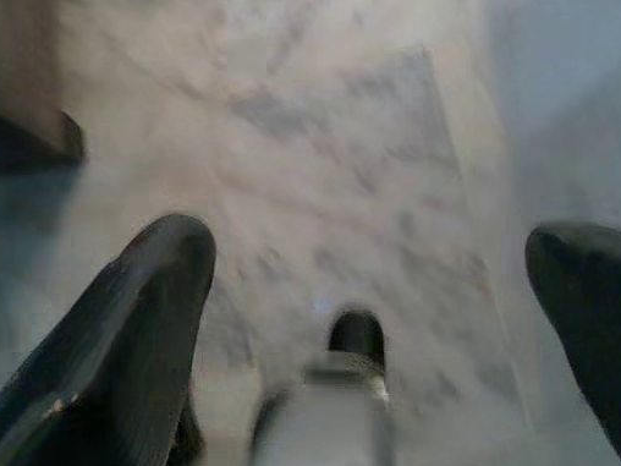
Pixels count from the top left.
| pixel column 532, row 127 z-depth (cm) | 62.6 |
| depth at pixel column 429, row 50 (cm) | 64.5 |
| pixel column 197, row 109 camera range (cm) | 67.8 |
